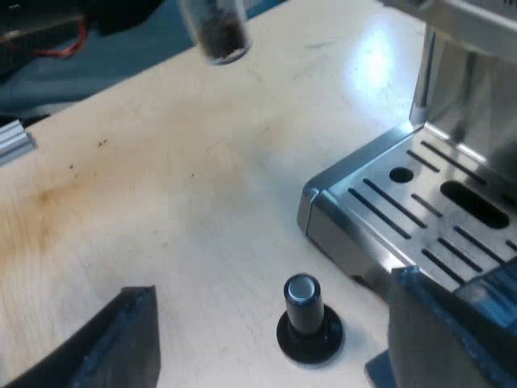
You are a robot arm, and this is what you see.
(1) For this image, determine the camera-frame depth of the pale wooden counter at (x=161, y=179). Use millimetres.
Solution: Around 527 mm
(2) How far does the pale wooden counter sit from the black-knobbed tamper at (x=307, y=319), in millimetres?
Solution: Around 257 mm
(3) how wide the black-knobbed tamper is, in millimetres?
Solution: Around 46 mm
